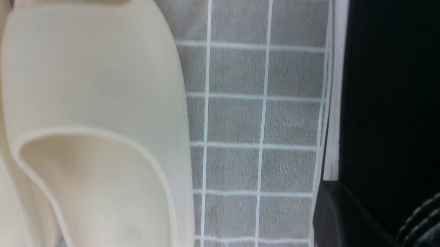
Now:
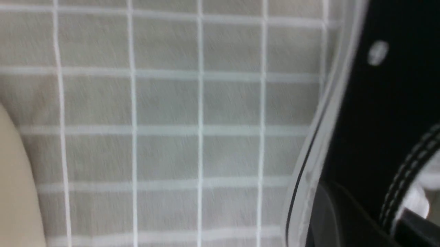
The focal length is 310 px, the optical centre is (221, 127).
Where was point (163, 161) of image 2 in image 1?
[292, 76]
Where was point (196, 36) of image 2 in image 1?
out of view
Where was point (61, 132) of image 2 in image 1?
[206, 45]
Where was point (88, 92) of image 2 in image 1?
[232, 9]
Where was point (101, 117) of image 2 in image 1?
[241, 32]
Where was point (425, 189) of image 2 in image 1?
out of view
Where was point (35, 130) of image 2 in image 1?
[186, 42]
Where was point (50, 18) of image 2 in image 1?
out of view
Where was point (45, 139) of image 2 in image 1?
[193, 50]
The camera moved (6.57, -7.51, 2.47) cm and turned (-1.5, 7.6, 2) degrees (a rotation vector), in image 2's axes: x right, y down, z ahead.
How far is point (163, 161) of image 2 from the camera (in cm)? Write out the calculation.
Match in image 1: (292, 76)
Lens distortion: small
Without the rotation = (292, 76) rotated by (1.5, -7.6, -2) degrees = (248, 67)
Shift in y = 67 - 161 = -94 px
Pixels from centre = 67 - 127 = -60 px
Depth = (focal length * move down - pixels from centre * move ahead) / shift = (310 * (-7.51) - (-60) * 2.47) / (-94) = (-2328.1 - (-148.2)) / (-94) = -2179.9 / (-94) = 23.2 cm
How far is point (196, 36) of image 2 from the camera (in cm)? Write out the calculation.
Match in image 1: out of view, so can't triangulate
Depth by eye: about 22.8 cm
